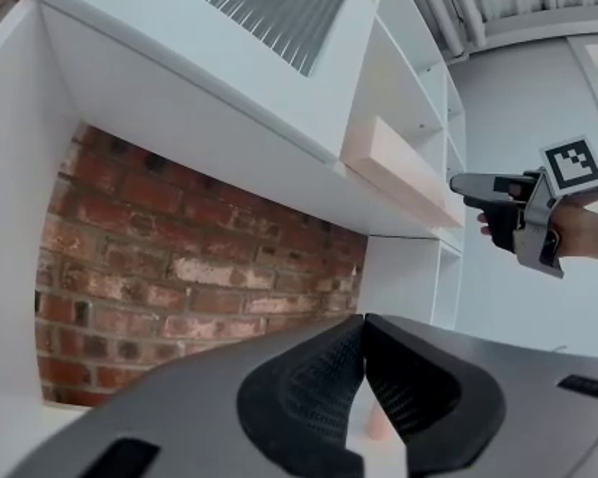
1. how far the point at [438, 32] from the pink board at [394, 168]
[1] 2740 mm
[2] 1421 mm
2
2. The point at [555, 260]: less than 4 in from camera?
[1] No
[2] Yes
1
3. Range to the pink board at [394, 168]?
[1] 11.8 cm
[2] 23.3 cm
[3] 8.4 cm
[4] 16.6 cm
2
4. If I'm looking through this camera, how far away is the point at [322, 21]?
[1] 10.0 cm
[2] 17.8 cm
2
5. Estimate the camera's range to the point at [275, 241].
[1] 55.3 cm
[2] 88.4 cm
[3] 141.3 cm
1
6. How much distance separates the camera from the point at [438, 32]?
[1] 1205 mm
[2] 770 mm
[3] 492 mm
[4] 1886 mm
2
